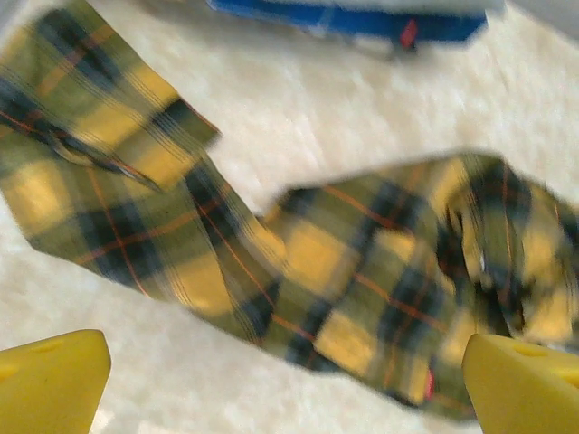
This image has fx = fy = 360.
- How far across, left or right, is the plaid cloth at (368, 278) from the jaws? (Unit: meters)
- right: 0.077 m
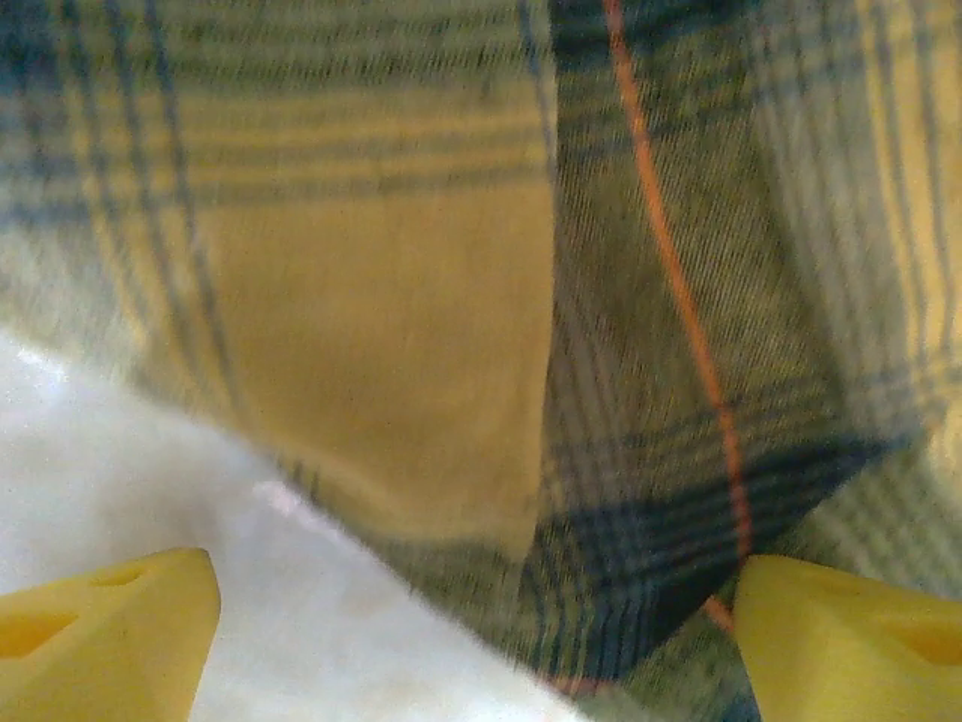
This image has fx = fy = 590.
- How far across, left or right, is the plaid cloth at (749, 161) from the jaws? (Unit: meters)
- right: 0.034 m
